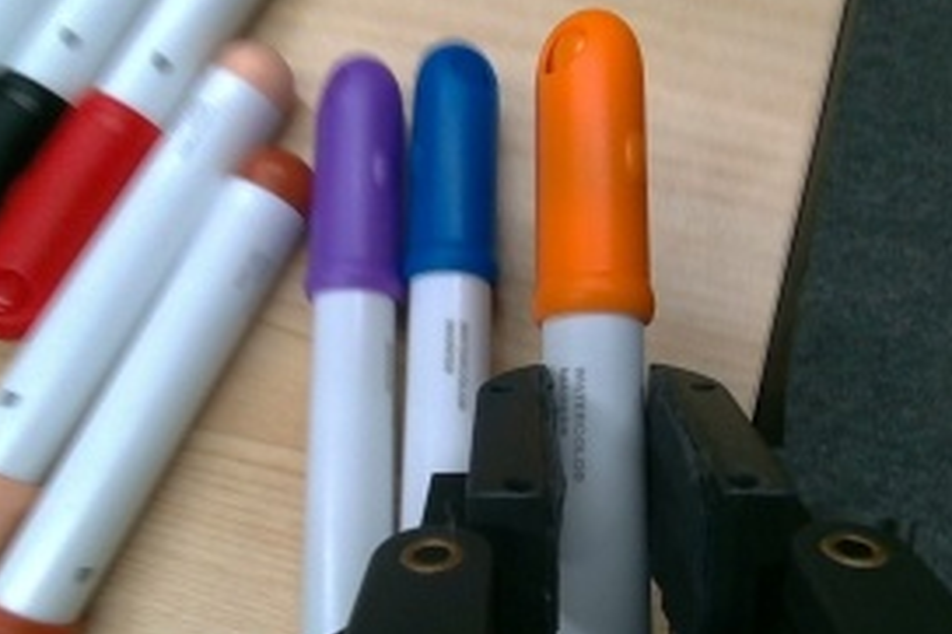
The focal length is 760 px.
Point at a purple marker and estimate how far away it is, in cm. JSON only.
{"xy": [355, 281], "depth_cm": 13.2}
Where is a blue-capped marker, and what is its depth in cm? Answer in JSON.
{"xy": [453, 148], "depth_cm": 13.5}
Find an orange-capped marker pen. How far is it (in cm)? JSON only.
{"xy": [589, 295], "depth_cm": 9.5}
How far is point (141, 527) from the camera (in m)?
0.14
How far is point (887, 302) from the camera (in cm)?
82.0
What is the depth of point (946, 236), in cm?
83.1
